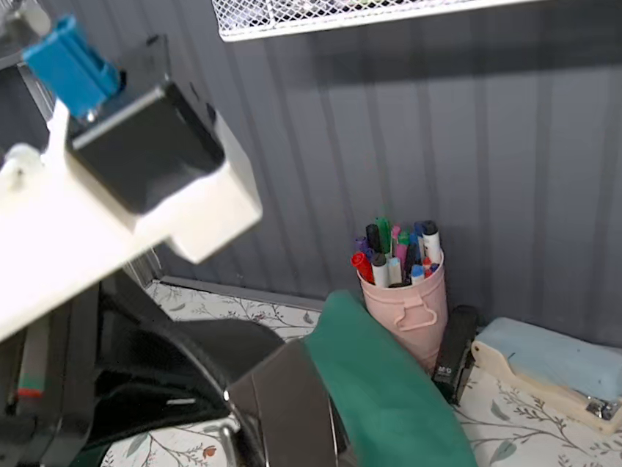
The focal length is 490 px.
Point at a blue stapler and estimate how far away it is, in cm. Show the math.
Pixel: (574, 374)
Endpoints: (541, 399), (569, 337)
Size in the image = √((569 − 541)² + (399 − 337)²) = 68 px
Actual size ≈ 6.6 cm
Depth = focal length × actual size / size in the image = 490 × 6.6 / 68 = 47.6 cm
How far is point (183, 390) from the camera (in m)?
0.204
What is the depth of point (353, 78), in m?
0.516
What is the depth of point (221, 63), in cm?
58.3
